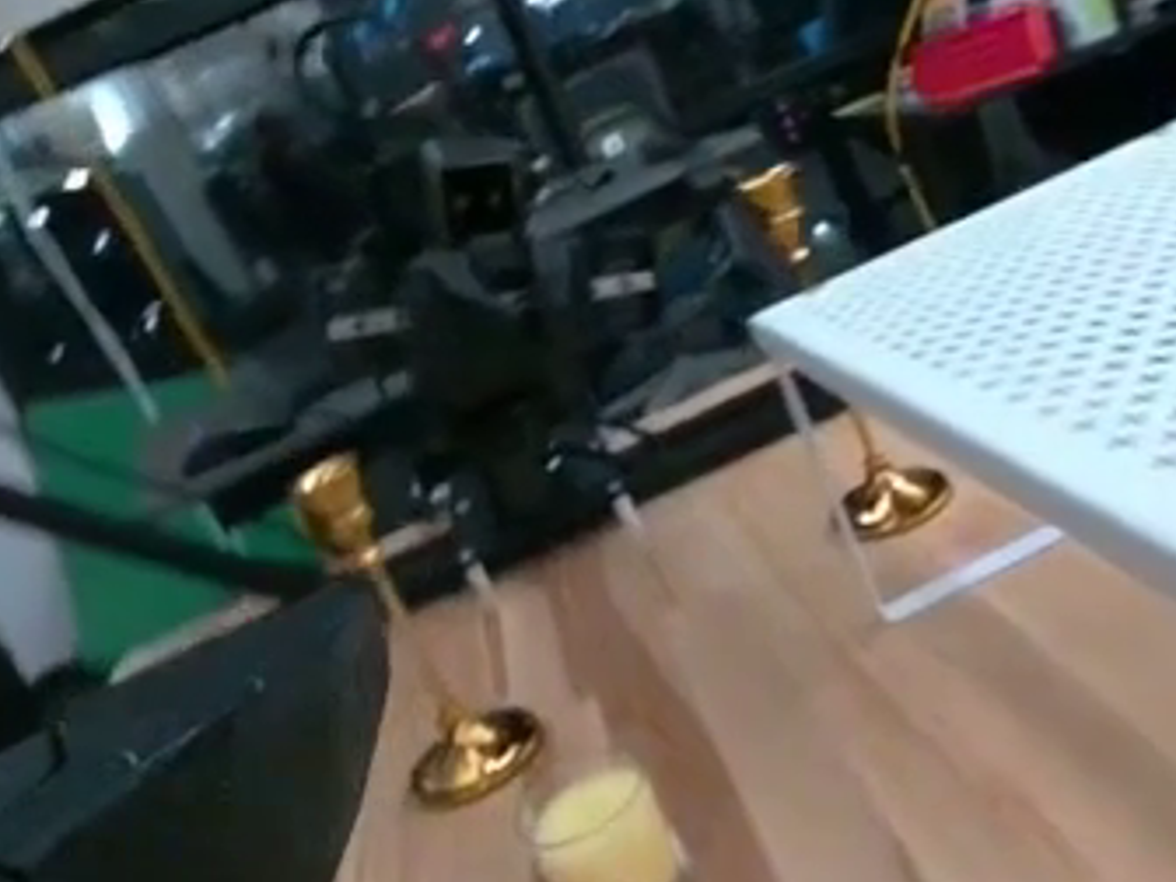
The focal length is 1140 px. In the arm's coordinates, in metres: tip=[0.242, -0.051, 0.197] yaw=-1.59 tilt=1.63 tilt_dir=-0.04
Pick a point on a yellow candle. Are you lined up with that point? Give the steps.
Yellow candle: pixel (603, 841)
Spot straight below the gripper: below the image
Error right in the image ≈ -0.116 m
Error up in the image ≈ 0.234 m
Image right, in the arm's axes = (cos(yaw), sin(yaw)) = (cos(-1.59), sin(-1.59)) = (-0.019, -1.000)
Image up, in the arm's axes = (-sin(yaw), cos(yaw)) = (1.000, -0.019)
Move = error right * image right + error up * image up = -0.116 * (-0.019, -1.000) + 0.234 * (1.000, -0.019) = (0.236, 0.112) m
Goal = tip + move = (0.242, -0.051) + (0.236, 0.112) = (0.478, 0.061) m
Distance to move = sqrt(0.236^2 + 0.112^2) = 0.261 m
Lined up (within 0.02 m)? 0.261 >= 0.02, so no
